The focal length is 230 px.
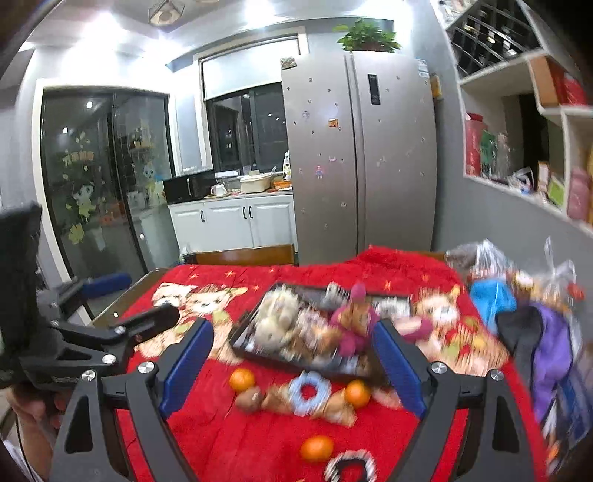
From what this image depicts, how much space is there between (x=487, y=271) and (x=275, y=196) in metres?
1.582

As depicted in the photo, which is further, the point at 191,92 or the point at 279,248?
the point at 191,92

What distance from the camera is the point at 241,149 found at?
212.0 cm

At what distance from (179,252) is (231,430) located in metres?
2.247

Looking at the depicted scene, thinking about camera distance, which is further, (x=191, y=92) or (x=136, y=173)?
(x=191, y=92)

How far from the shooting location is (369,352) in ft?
0.980

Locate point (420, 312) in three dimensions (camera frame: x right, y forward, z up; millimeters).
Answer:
(275, 418, -120)

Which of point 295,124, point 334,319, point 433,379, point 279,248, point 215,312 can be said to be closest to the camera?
point 433,379

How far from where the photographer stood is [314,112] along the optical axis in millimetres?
1100

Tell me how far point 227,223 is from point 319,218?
942mm

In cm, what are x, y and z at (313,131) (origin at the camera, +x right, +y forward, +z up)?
(12.5, 115.0, 70.7)

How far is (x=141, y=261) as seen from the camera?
1.802 m

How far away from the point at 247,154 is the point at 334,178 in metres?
1.269

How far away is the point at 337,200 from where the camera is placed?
130.6cm

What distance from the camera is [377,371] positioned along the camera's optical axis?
0.262 metres

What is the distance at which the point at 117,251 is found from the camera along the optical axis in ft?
5.013

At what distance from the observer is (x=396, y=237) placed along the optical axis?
4.307ft

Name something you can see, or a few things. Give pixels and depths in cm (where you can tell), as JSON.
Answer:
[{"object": "striped ring", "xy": [350, 465]}, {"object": "blue ring", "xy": [309, 392]}, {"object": "silver fridge", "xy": [356, 156], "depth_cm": 117.2}, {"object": "purple cloth", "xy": [552, 348]}, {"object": "table", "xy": [122, 296]}, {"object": "dark tray", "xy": [259, 352], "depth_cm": 34.3}]
